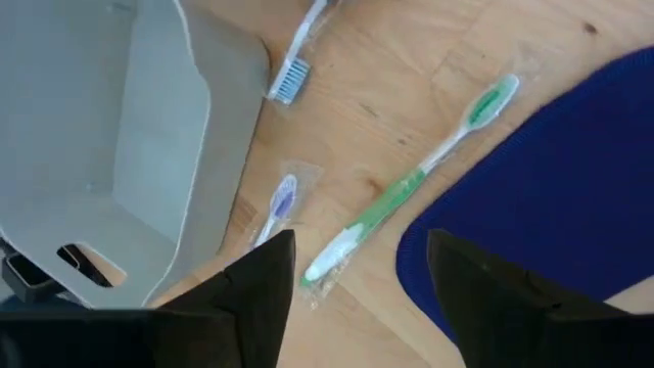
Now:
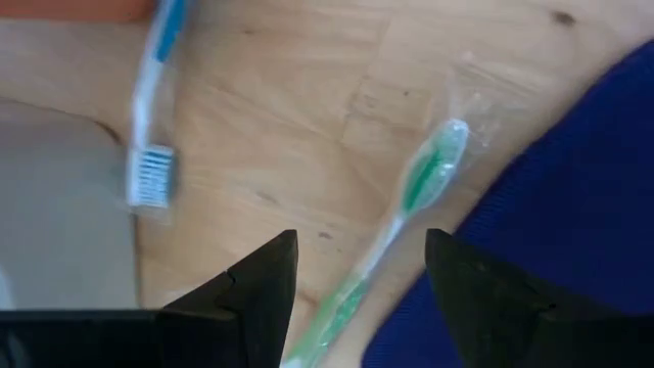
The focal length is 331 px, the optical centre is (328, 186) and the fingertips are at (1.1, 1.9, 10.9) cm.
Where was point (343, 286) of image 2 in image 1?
[406, 177]
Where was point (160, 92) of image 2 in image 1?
[318, 22]
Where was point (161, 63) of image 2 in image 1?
[327, 3]
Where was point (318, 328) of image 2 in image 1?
[380, 205]
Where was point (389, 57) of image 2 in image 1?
[479, 31]
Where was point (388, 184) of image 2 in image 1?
[454, 114]
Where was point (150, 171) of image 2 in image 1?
[293, 74]
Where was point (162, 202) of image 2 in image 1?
[290, 101]
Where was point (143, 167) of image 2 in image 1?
[289, 70]
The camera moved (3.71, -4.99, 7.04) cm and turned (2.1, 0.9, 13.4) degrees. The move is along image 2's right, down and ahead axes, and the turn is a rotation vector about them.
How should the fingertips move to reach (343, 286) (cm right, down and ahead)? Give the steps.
In image 1: (406, 177)
Lens distortion: small
Without the rotation = (406, 177) rotated by (-2.1, -0.9, -13.4) degrees = (398, 172)
Disparity in y = 172 − 286 = -114 px
Pixels from centre = 172 − 186 = -14 px
Depth = (focal length × move down − pixels from centre × move ahead) ÷ disparity = (331 × (-4.99) − (-14) × 7.04) ÷ (-114) = (-1651.69 − (-98.56)) ÷ (-114) = -1553.13 ÷ (-114) = 13.6 cm
Right of the camera = (x − centre x) × depth ÷ focal length = (343 − 328) × 13.6 ÷ 331 = 0.6 cm
Down from the camera = (y − centre y) × depth ÷ focal length = (286 − 186) × 13.6 ÷ 331 = 4.1 cm
From the fingertips = (right, down, depth) − fingertips = (0.6, 4.1, 13.6) − (1.1, 1.9, 10.9) = (-0.5, 2.2, 2.7) cm
Between the fingers? no
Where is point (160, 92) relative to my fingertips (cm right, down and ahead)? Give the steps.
In image 1: (318, 22)
Lens distortion: small
Without the rotation = (318, 22) rotated by (-2.1, -0.9, -13.4) degrees = (277, 44)
Disparity in x = 277 − 160 = 117 px
Pixels from centre = 277 − 328 = -51 px
Depth = (focal length × move right − pixels from centre × move ahead) ÷ disparity = (331 × 3.71 − (-51) × 7.04) ÷ 117 = (1228.01 − (-359.04)) ÷ 117 = 1587.05 ÷ 117 = 13.6 cm
Right of the camera = (x − centre x) × depth ÷ focal length = (160 − 328) × 13.6 ÷ 331 = -6.9 cm
Down from the camera = (y − centre y) × depth ÷ focal length = (92 − 186) × 13.6 ÷ 331 = -3.9 cm
From the fingertips = (right, down, depth) − fingertips = (-6.9, -3.9, 13.6) − (1.1, 1.9, 10.9) = (-8.0, -5.8, 2.7) cm
Between the fingers? no
